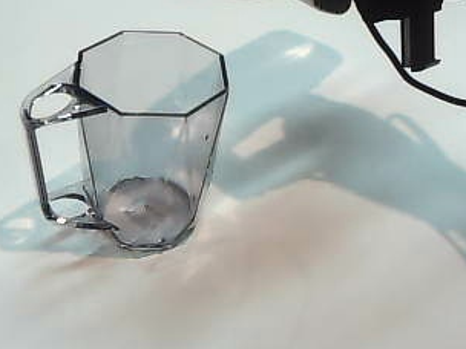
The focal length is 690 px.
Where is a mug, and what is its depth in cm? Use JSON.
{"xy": [147, 91], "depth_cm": 38.3}
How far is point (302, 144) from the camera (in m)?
0.474
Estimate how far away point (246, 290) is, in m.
0.373
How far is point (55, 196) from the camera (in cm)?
41.0
